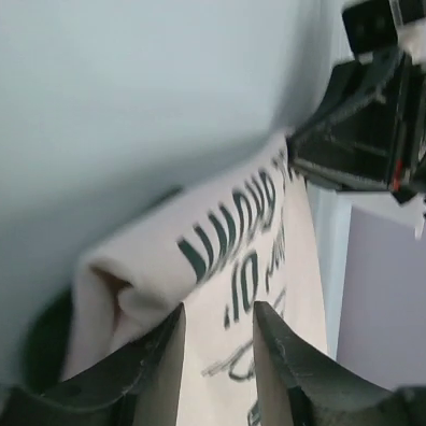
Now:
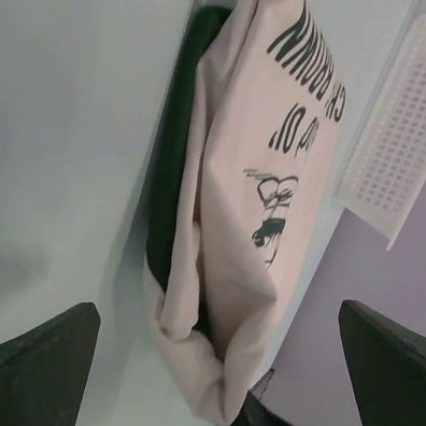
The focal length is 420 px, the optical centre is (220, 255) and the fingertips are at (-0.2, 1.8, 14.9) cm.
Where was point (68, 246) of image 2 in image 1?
out of view
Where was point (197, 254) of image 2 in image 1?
out of view
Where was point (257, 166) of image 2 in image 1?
[216, 357]
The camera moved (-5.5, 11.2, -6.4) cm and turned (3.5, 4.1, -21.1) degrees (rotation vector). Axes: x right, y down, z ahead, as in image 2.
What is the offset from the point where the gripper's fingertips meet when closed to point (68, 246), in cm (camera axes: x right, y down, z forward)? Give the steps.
Match in image 1: out of view, so can't triangulate
Depth by eye ≈ 16.0 cm
Right of the camera = (x − centre x) × depth ÷ focal length = (68 − 220) × 16.0 ÷ 420 = -5.8 cm
Down from the camera = (y − centre y) × depth ÷ focal length = (246 − 255) × 16.0 ÷ 420 = -0.3 cm
Offset = (right, down, depth) − fingertips = (-5.8, -0.3, 16.0) − (-0.2, 1.8, 14.9) = (-5.6, -2.1, 1.1) cm
Would closing now pinch that exact spot? no
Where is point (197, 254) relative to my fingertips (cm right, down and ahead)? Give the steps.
Match in image 1: out of view, so can't triangulate
Depth by eye ≈ 20.6 cm
Right of the camera = (x − centre x) × depth ÷ focal length = (197 − 220) × 20.6 ÷ 420 = -1.1 cm
Down from the camera = (y − centre y) × depth ÷ focal length = (254 − 255) × 20.6 ÷ 420 = 0.0 cm
Offset = (right, down, depth) − fingertips = (-1.1, 0.0, 20.6) − (-0.2, 1.8, 14.9) = (-0.9, -1.8, 5.7) cm
Would closing now pinch that exact spot? no
